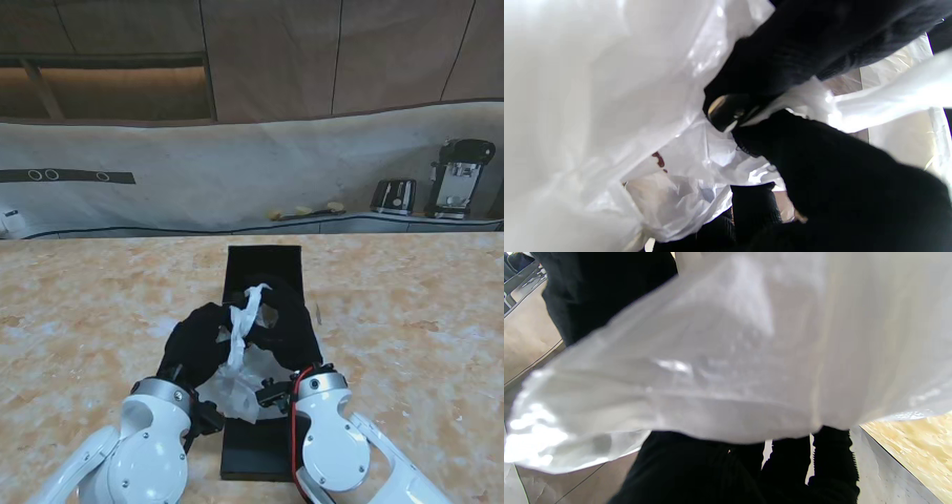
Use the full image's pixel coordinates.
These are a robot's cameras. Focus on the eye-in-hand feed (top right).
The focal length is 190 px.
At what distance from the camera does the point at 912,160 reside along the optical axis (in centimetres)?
51.2

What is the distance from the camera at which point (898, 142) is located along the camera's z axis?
1.799 ft

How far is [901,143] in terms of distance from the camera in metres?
0.546

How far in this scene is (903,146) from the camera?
539mm

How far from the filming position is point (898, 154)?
1.746ft

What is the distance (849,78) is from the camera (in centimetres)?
67.4

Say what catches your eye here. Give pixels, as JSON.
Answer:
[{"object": "bag", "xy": [591, 105]}]

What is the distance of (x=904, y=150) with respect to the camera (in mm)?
532
